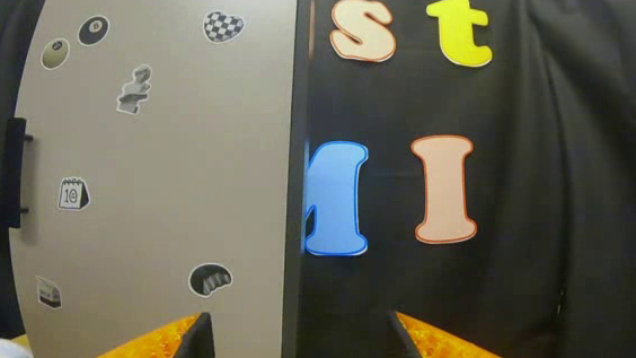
Q1. From where this photo was taken, how far away is the spot at (425, 119)?
A1. 861 millimeters.

Q2. Are the camera and the spot at (400, 251) less than 400 millimeters apart? Write 1 for yes and 0 for no.
A2. 0

Q3. how far away is the spot at (537, 174) from the camera in this shot
A3. 785 millimeters.

Q4. depth from camera for the spot at (500, 281)
A4. 779 millimeters.

